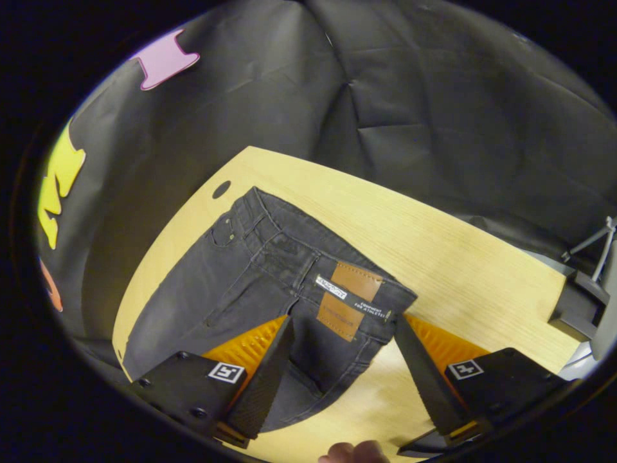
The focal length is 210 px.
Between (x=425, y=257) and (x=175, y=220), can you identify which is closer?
(x=425, y=257)

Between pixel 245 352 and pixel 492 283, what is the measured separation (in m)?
0.181

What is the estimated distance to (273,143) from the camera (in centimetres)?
54.5

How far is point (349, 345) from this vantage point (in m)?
0.136

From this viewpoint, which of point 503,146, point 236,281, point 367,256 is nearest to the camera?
point 367,256

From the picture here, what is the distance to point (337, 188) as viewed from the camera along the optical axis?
9.83 inches

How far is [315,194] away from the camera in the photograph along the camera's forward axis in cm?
26.3

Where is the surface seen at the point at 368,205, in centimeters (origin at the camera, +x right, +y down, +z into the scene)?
(6.3, -3.2, 21.0)

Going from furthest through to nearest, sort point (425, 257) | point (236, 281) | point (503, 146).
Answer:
1. point (503, 146)
2. point (236, 281)
3. point (425, 257)

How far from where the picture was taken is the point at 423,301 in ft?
0.428

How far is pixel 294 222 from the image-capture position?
238 millimetres

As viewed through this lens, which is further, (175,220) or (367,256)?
(175,220)

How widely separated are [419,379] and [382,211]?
0.562 feet

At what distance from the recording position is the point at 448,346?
76 mm

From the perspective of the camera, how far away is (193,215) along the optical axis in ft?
1.409

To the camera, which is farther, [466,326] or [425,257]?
[425,257]

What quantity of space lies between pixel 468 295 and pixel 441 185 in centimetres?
71.5

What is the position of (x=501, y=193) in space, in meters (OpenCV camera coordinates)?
(0.686, -0.170, 0.489)

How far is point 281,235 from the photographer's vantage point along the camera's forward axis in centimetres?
23.4

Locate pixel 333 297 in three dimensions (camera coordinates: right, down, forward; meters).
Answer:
(0.020, 0.062, 0.164)

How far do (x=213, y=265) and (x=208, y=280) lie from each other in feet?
0.083

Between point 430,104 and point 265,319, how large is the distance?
698 mm

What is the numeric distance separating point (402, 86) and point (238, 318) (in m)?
0.717
